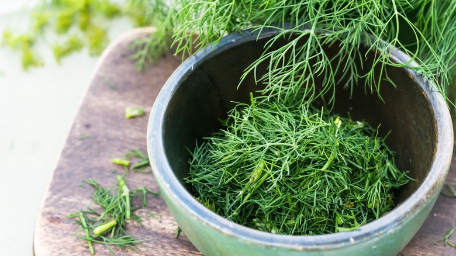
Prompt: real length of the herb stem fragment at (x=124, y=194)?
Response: around 22 millimeters

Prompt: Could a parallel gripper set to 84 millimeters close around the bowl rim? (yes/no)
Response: no

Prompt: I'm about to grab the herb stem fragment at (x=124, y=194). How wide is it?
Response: around 4 millimeters

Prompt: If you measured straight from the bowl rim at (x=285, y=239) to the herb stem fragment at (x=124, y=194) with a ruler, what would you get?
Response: around 108 millimeters

